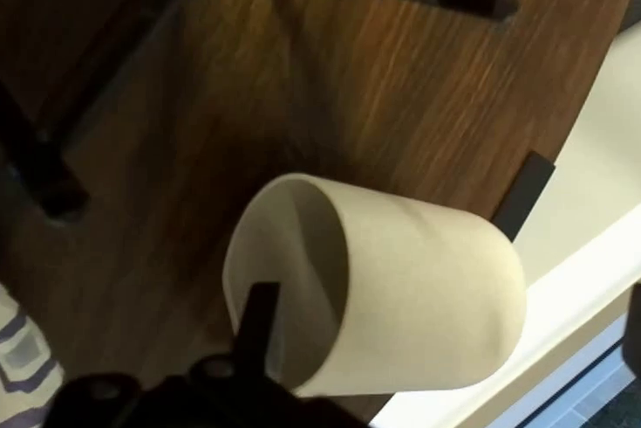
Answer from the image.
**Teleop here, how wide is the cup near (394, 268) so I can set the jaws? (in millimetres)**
Edge to edge, the cup near (394, 268) spans 73 mm.

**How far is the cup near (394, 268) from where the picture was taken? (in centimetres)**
In this image, the depth of the cup near (394, 268) is roughly 21.6 cm.

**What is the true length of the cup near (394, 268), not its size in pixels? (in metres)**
The overall length of the cup near (394, 268) works out to 0.120 m.

